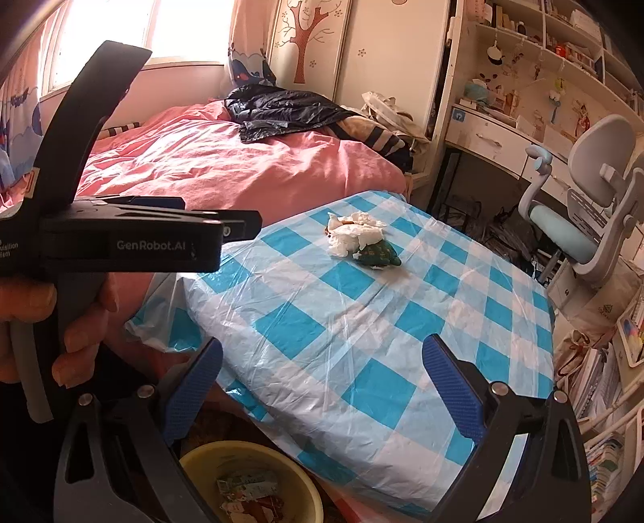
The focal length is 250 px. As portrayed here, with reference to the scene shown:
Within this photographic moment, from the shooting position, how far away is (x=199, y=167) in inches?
16.65

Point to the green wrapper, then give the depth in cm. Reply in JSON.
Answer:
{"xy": [378, 256], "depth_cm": 33.5}

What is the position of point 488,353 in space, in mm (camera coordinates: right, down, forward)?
(204, 102, 242)

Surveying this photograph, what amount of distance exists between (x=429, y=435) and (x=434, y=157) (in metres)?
1.118

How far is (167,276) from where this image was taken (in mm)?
275

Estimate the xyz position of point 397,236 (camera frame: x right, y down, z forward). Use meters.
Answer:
(0.135, -0.061, 0.429)

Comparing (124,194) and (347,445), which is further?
(124,194)

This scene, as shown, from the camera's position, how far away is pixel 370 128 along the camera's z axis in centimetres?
71.9

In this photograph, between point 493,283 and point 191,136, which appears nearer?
point 493,283

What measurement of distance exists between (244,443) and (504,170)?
128.8 centimetres

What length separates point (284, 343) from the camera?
0.728 ft

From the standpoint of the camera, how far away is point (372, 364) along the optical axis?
0.220 m

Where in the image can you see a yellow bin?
(242, 479)

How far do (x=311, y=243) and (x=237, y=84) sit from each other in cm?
126.3

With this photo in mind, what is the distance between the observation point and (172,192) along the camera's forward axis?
0.334m

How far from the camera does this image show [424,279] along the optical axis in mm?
342

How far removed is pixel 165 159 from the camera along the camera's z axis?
0.461 m

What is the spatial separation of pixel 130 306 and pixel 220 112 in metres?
1.148
